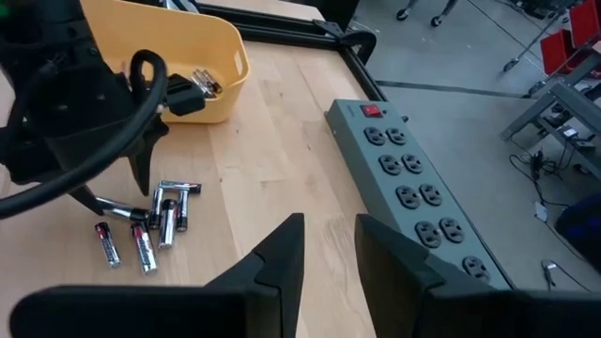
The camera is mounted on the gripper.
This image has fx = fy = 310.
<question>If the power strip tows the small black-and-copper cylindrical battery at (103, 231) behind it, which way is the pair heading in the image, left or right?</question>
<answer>Right</answer>
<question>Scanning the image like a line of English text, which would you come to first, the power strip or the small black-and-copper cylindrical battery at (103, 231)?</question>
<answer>The small black-and-copper cylindrical battery</answer>
